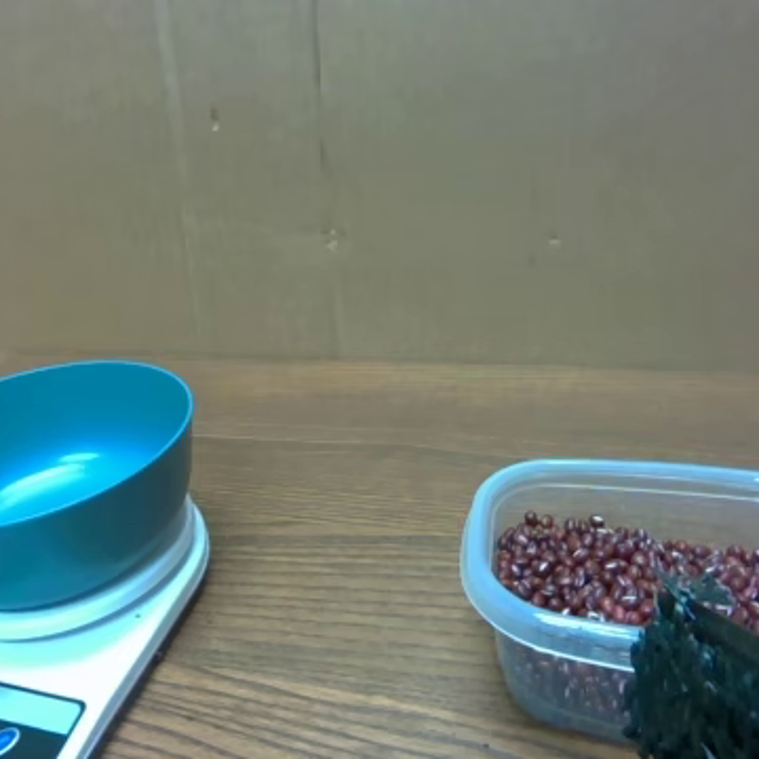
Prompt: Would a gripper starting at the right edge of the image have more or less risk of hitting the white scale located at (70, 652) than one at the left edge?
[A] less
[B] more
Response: A

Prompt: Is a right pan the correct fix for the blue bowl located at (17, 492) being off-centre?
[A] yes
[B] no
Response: B

